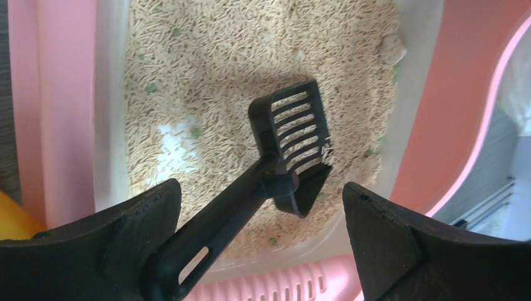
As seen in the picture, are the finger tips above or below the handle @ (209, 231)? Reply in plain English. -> The finger tips appear above the handle @ (209, 231) in the picture.
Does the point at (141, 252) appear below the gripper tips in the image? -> Yes.
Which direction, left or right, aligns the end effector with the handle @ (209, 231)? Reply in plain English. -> In this image, the handle @ (209, 231) sits on the gripper's left.
